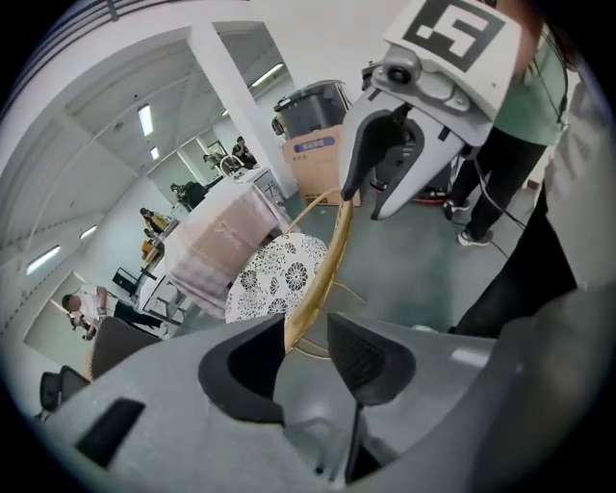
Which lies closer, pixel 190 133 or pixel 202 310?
pixel 202 310

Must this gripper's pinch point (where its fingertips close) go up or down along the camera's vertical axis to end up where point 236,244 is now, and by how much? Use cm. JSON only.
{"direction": "up", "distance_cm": 5.1}

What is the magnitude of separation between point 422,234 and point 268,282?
99.2 cm

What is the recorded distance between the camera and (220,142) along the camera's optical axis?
468.8 cm

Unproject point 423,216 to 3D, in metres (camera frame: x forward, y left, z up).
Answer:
(0.910, -0.861, 0.205)

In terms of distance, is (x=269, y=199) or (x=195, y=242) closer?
(x=195, y=242)

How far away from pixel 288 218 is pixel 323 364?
85.5 cm

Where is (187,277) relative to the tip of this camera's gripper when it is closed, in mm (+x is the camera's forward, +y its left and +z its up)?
(433, 562, -104)

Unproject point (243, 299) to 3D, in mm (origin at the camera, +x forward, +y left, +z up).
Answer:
(474, 230, -201)

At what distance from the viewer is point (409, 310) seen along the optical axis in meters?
0.618

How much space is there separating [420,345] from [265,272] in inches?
21.03

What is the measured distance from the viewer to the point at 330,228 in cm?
122.1

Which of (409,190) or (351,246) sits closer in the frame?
(409,190)

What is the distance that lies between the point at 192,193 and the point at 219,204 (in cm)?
390.1

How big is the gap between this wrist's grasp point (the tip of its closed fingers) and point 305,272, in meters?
0.345

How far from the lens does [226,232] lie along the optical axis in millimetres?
649

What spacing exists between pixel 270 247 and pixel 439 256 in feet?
3.116

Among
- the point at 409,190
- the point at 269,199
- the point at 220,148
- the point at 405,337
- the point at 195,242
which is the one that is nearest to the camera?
the point at 405,337

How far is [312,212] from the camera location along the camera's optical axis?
1.463 m

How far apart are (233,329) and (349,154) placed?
6.62 inches

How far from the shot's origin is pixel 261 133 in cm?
128.6

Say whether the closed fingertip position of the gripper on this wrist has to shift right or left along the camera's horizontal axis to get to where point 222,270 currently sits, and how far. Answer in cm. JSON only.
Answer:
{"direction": "left", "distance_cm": 44.7}

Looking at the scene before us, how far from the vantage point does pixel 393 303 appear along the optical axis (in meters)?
0.675

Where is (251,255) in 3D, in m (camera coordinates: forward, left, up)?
(0.791, 0.322, -0.069)

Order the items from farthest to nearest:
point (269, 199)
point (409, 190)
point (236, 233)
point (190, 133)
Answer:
1. point (190, 133)
2. point (269, 199)
3. point (236, 233)
4. point (409, 190)

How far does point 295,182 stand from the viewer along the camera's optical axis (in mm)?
1823

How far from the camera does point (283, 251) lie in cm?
54.1
